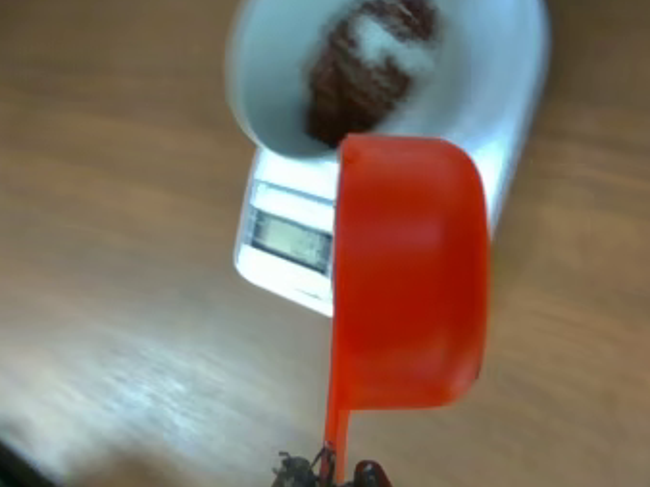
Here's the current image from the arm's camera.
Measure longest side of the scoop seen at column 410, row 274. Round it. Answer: Best guess, 2 inches.
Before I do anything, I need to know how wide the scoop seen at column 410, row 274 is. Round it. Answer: About 1 inch, judging by the image.
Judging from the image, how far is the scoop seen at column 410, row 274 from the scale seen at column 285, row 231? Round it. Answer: approx 11 inches
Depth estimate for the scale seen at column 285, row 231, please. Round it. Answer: Roughly 15 inches.
